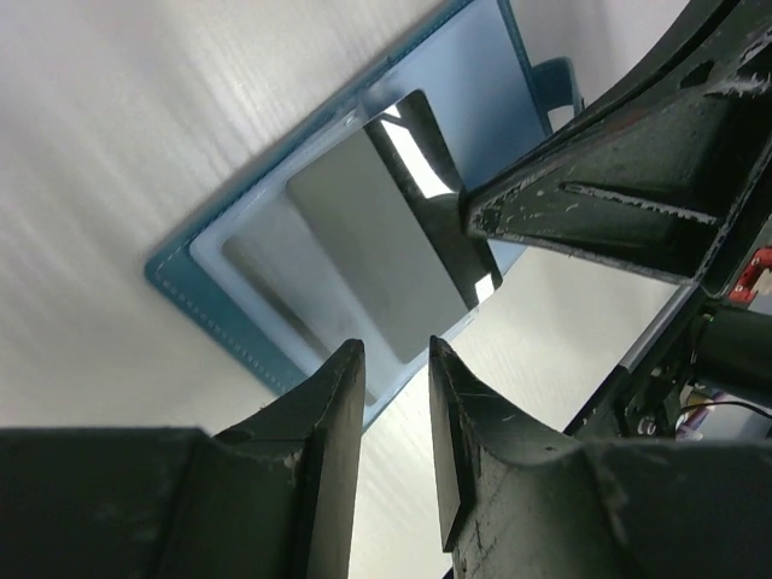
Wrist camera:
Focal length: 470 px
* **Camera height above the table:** 14.0 cm
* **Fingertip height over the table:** 3.0 cm
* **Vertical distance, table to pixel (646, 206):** 6.3 cm
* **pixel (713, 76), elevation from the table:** 7.8 cm
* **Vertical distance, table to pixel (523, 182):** 3.5 cm
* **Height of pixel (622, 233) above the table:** 5.5 cm
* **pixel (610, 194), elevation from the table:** 5.4 cm
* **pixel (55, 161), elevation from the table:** 0.0 cm
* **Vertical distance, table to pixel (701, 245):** 7.6 cm
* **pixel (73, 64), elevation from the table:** 0.0 cm
